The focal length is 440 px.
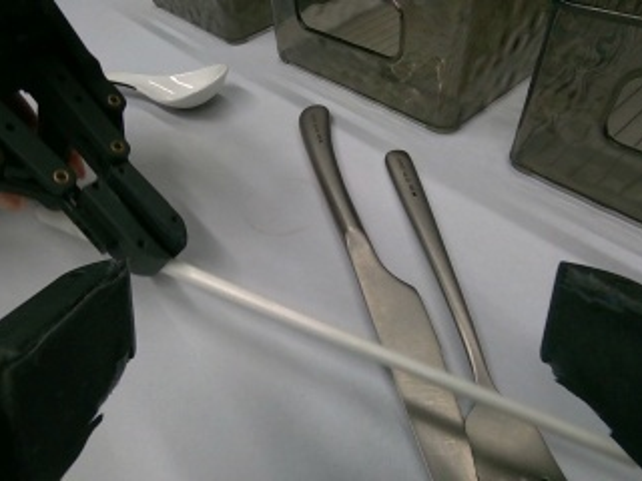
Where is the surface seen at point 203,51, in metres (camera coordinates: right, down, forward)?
(-0.092, -0.149, 0.336)

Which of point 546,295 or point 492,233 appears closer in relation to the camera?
point 546,295

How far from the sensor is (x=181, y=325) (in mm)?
172

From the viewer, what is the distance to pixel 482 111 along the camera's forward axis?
249 millimetres

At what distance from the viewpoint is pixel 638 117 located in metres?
0.232

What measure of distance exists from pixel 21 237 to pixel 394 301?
19.1 cm

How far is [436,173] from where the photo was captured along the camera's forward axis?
21.9 cm

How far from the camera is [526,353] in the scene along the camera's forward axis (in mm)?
154

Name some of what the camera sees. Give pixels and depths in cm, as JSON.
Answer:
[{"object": "chopstick", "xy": [350, 347], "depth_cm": 15.7}]

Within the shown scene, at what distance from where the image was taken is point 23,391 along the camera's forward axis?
53 mm

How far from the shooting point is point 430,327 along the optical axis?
0.162 m

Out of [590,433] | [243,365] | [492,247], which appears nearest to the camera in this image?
[590,433]

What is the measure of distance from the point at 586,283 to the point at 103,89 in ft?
0.587

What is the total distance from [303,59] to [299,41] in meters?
0.012

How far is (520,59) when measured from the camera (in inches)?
9.61

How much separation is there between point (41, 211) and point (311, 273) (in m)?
0.154

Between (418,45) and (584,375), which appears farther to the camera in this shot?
(418,45)

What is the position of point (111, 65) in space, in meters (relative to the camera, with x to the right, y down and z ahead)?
(-0.167, -0.140, 0.336)
